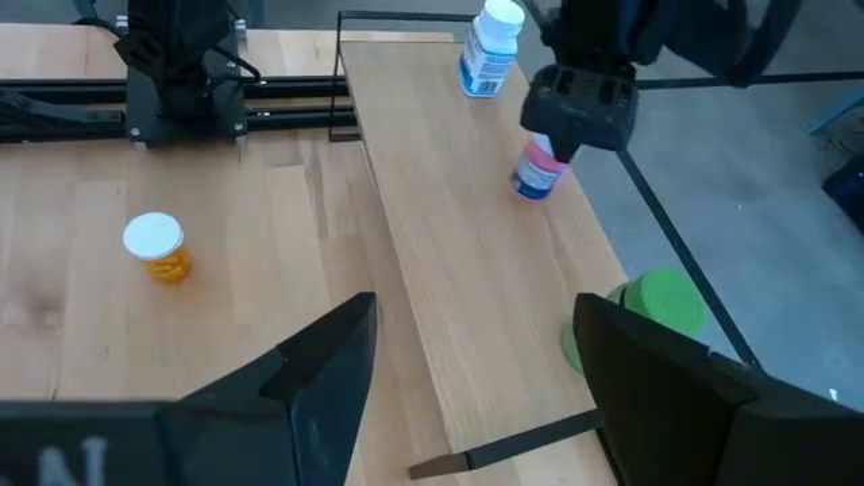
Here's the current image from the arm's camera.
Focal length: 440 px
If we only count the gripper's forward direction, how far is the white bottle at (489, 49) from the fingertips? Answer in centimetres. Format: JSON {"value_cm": 34.6}
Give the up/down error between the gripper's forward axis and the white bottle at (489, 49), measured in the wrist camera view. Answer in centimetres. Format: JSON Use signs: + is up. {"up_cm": 7.9}
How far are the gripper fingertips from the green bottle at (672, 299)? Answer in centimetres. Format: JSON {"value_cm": 19.8}
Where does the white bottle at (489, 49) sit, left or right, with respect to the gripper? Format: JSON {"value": "right"}
